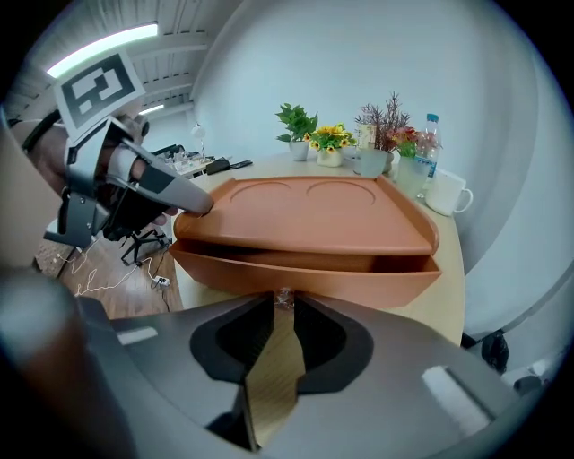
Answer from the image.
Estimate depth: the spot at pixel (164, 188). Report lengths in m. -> It's roughly 0.094 meters from the lens.
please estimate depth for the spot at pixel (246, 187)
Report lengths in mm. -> Maybe 187 millimeters.
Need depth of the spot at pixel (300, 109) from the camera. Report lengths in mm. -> Close to 512 millimeters.
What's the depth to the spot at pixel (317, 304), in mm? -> It's about 79 millimeters away.
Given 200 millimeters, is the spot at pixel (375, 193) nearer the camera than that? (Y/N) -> Y.
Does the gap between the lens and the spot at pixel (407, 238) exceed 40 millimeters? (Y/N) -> Y.
